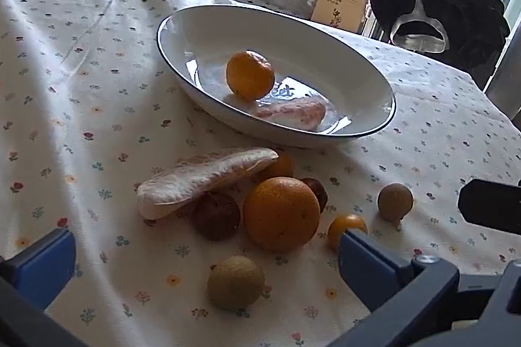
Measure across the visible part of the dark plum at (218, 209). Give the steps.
Physical size: about 2.8 cm
Edges: (205, 238), (227, 193)
Apparent size = sqrt((227 - 205)^2 + (238 - 193)^2) = 50 px
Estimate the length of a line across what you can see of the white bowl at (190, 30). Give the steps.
Physical size: about 19.9 cm
Edges: (157, 32), (390, 121)
Apparent size = sqrt((390 - 157)^2 + (121 - 32)^2) = 249 px
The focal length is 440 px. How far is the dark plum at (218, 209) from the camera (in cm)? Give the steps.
Depth = focal length * physical size / apparent size = 440 * 2.8 / 50 = 24.6 cm
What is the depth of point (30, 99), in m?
0.28
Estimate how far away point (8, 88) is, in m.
0.30
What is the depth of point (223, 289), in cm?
20.1
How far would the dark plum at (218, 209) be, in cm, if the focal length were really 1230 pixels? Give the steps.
Depth = focal length * physical size / apparent size = 1230 * 2.8 / 50 = 68.9 cm
